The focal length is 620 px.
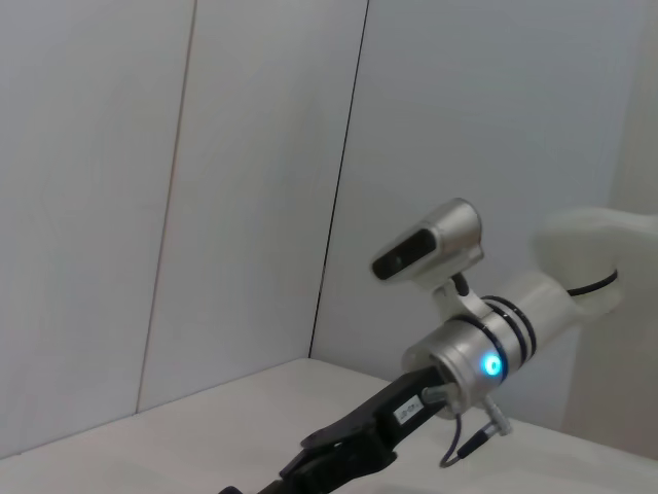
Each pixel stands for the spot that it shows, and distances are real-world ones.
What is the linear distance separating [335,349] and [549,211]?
0.38 m

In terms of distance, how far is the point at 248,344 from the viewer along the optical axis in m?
0.83

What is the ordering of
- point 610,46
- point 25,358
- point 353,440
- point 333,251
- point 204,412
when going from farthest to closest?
point 333,251 > point 610,46 > point 204,412 > point 25,358 > point 353,440

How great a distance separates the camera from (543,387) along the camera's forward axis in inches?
34.98

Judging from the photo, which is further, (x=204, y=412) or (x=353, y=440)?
(x=204, y=412)

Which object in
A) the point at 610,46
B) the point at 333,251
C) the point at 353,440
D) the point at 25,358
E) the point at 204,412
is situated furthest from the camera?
the point at 333,251

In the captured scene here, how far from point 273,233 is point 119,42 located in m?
0.35

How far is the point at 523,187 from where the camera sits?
0.88 meters

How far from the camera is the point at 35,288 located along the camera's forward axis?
50.9 cm

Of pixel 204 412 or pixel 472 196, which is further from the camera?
pixel 472 196

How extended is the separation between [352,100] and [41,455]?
65.6 centimetres

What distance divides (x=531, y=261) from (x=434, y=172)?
7.39 inches

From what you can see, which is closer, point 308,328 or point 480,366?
point 480,366

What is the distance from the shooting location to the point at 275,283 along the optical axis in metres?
0.87

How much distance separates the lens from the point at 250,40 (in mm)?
705

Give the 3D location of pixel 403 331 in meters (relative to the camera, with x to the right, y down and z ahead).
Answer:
(0.124, 0.125, 0.952)

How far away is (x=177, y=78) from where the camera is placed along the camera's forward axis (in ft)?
2.00

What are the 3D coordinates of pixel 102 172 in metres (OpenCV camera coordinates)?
(-0.190, -0.067, 0.546)

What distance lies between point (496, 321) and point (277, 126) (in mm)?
403

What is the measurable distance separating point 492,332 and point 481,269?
0.42 meters

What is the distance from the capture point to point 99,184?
54.6cm

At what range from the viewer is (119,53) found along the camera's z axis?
0.54 metres

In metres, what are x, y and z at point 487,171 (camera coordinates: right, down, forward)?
(0.237, -0.112, 0.898)
